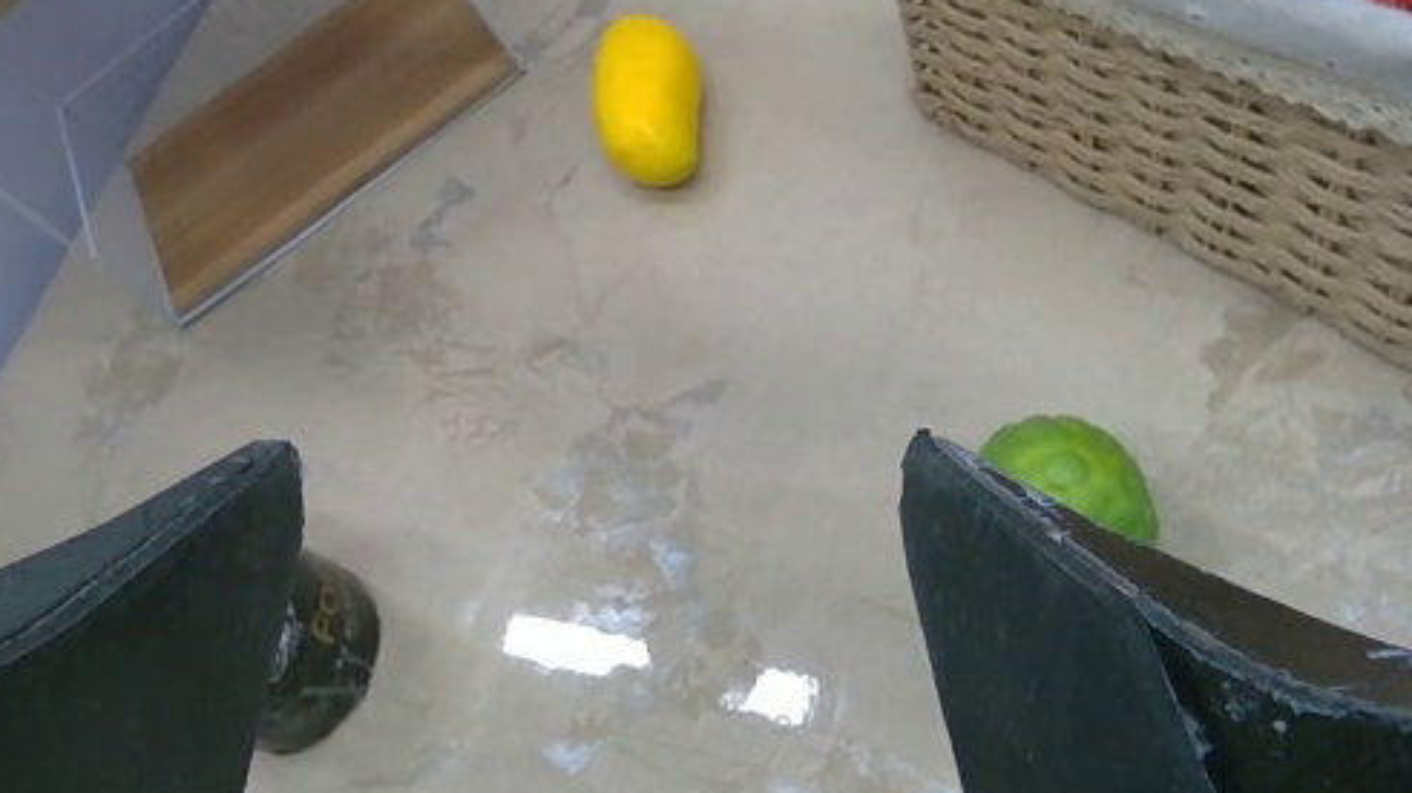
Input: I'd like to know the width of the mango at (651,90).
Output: 6.0 cm
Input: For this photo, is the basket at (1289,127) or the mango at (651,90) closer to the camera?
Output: The basket
